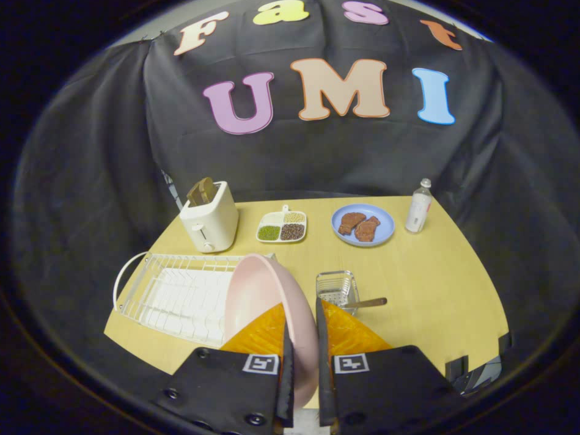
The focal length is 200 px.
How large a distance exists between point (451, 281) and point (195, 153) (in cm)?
112.0

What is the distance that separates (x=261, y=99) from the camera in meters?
0.656

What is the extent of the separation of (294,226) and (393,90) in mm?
712

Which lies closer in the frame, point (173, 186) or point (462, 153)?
point (462, 153)

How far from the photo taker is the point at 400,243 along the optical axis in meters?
0.534

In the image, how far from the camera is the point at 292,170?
33.48 inches

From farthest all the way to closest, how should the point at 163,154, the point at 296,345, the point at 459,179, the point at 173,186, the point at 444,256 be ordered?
1. the point at 173,186
2. the point at 163,154
3. the point at 459,179
4. the point at 444,256
5. the point at 296,345

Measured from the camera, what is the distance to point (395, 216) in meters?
0.651

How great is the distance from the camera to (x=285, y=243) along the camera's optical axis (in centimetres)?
61.8

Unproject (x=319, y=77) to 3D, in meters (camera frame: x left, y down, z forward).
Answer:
(-0.092, -0.602, 0.565)

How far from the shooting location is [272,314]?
0.117 meters

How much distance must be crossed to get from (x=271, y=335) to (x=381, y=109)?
83.1cm

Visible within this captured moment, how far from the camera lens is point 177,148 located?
808 millimetres

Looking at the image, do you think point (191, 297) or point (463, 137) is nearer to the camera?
point (191, 297)

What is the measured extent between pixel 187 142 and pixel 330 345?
997 mm

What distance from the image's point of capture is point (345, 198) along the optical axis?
2.639ft

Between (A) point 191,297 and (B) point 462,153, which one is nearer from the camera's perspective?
(A) point 191,297

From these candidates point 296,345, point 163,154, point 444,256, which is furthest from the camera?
point 163,154

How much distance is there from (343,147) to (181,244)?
77.4 centimetres

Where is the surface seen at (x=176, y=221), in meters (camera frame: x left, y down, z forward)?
(0.544, 0.016, 0.852)

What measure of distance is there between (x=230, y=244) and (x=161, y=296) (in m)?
0.307

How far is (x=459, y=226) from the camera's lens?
31.21 inches

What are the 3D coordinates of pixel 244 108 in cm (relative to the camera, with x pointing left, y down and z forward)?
(19.6, -50.9, 68.9)
